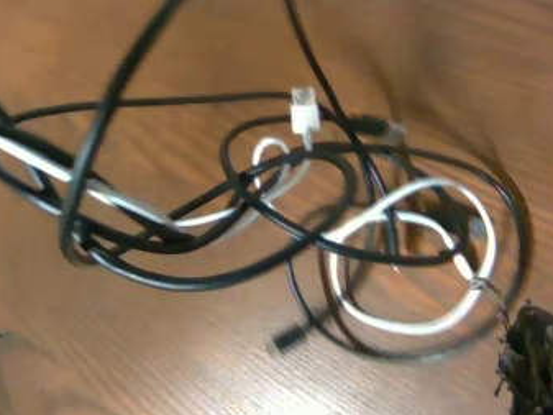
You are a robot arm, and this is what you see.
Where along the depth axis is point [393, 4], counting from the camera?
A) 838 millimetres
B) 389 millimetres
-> B) 389 millimetres
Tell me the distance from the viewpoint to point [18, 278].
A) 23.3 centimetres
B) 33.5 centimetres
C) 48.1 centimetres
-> C) 48.1 centimetres
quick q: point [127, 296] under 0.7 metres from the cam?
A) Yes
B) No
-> A) Yes
